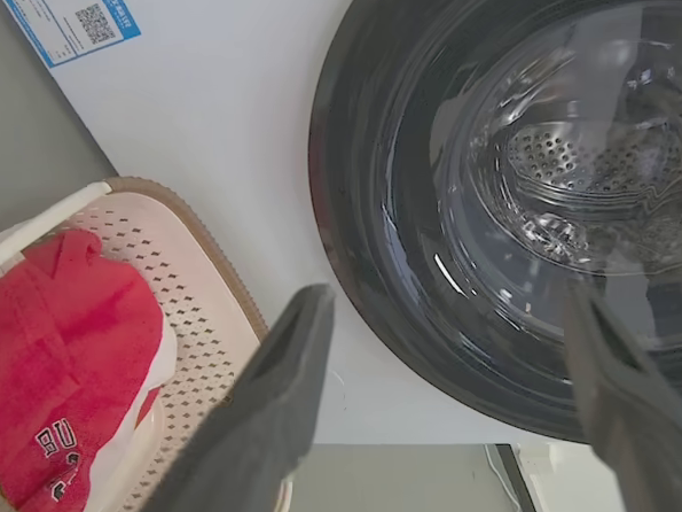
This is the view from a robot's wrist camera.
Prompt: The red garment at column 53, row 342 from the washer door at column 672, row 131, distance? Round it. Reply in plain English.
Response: 0.47m or so.

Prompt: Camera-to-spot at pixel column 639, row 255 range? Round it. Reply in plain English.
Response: The camera is 0.45m from the spot at pixel column 639, row 255.

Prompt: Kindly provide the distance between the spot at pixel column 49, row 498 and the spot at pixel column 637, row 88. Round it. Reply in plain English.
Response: It comes to 0.51m.

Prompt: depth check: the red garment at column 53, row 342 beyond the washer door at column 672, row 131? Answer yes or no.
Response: yes

